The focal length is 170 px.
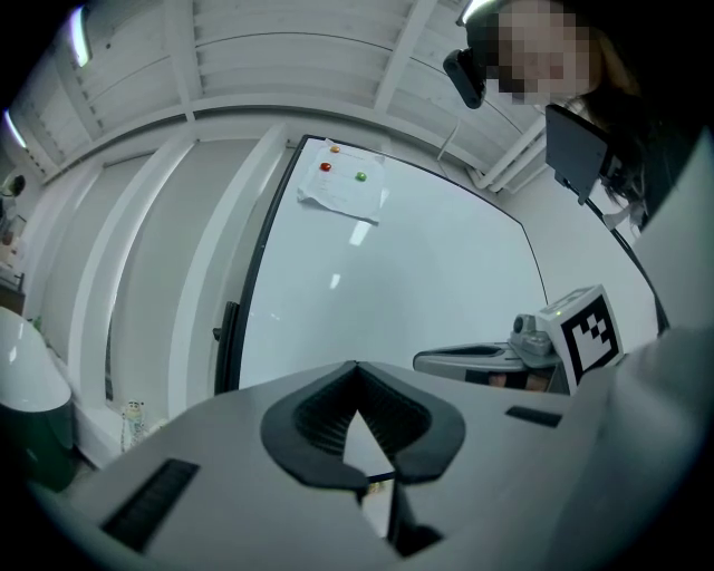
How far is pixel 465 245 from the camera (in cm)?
46.1

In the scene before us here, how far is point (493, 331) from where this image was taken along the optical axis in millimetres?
387

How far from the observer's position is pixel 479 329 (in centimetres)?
37.3

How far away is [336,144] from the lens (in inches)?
18.25

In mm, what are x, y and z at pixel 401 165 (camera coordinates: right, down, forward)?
(161, -418, 514)

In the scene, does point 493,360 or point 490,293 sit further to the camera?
point 490,293

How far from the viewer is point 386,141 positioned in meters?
1.166

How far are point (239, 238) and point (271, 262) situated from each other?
2.199ft

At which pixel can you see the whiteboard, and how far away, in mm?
(424, 280), 372 mm

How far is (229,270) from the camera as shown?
70.4 cm

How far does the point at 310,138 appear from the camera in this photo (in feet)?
1.462

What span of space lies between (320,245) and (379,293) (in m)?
0.154

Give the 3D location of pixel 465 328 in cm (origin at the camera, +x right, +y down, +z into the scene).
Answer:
(27.0, 11.1, 36.3)

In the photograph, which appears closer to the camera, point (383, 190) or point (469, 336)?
point (469, 336)

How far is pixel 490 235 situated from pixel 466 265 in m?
0.264

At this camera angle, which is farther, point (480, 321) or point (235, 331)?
point (480, 321)

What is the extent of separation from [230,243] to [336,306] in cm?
70.8

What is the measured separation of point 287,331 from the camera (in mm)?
267
